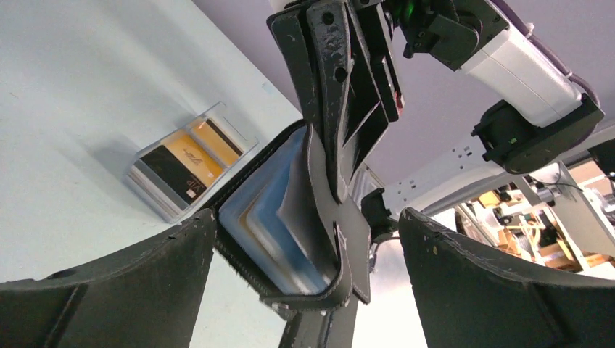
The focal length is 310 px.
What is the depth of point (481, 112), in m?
0.755
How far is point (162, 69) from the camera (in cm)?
55.3
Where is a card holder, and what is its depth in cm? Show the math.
Position in the image: (327, 226)
Edge pixels: (250, 161), (332, 309)
Span in the image = √((332 − 250)² + (309 − 161)²) = 169 px
Physical span ≈ 8.6 cm
Distance = focal length × physical span ÷ span in the image = 310 × 8.6 ÷ 169 = 15.8 cm
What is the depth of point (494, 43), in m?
0.288
